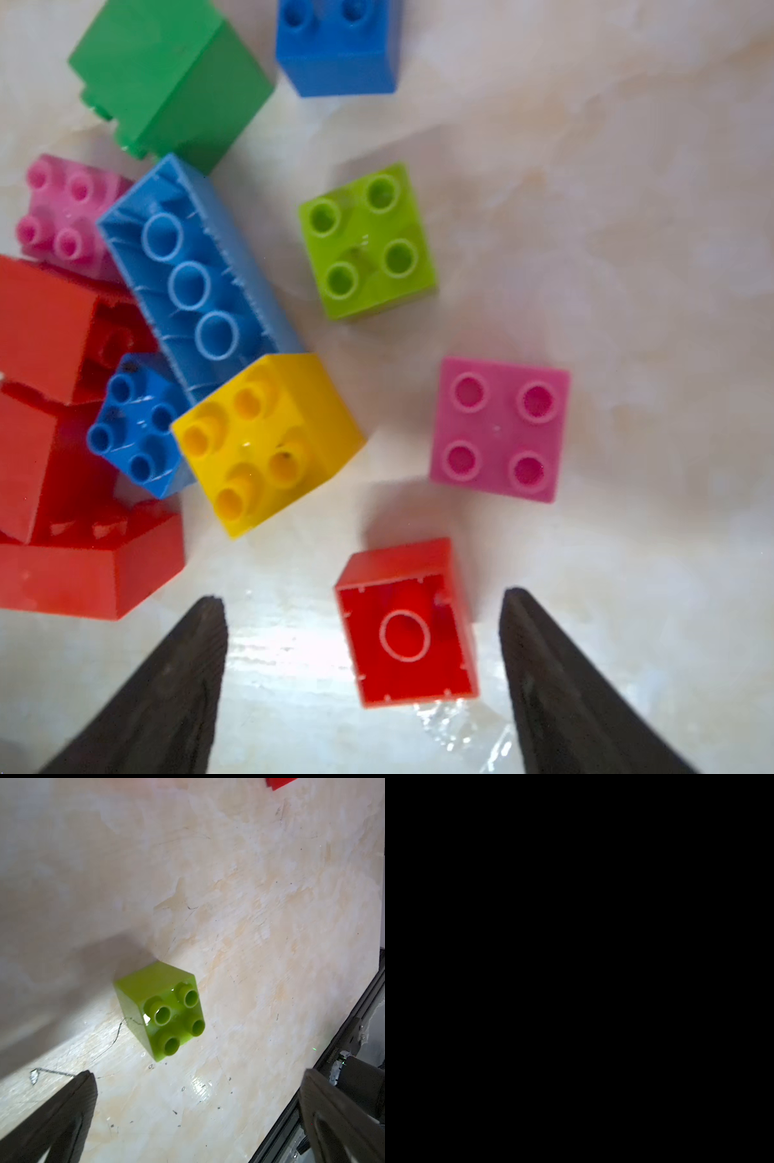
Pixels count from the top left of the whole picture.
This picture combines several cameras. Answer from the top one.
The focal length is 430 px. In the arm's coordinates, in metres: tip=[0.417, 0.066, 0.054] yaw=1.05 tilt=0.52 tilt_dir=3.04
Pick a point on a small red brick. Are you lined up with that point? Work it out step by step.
Small red brick: at (407, 627)
Spot straight below the gripper: (385, 573)
Gap right in the picture: about 0.005 m
Gap up in the picture: about -0.013 m
Picture right, in the arm's axes = (cos(yaw), sin(yaw)) = (cos(1.05), sin(1.05)) = (0.498, 0.867)
Picture up, in the arm's axes = (-sin(yaw), cos(yaw)) = (-0.867, 0.498)
Move = gap right * picture right + gap up * picture up = 0.005 * (0.498, 0.867) + (-0.013) * (-0.867, 0.498) = (0.014, -0.002) m
New position = tip + move = (0.417, 0.066) + (0.014, -0.002) = (0.431, 0.064) m
Distance to move = sqrt(0.014^2 + (-0.002)^2) = 0.014 m
Lined up (within 0.02 m)? 0.014 < 0.02, so yes
